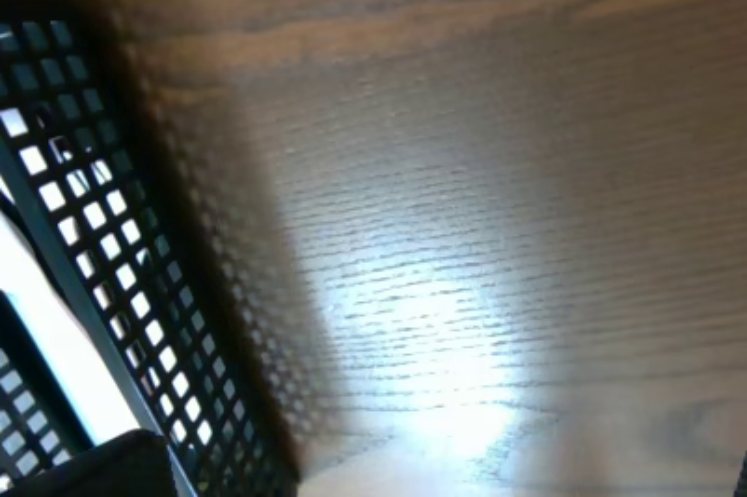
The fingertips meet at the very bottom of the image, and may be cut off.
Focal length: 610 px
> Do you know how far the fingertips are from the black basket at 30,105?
7.3 in
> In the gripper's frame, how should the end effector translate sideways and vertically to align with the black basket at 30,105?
left: 5.3 in, then up: 1.5 in
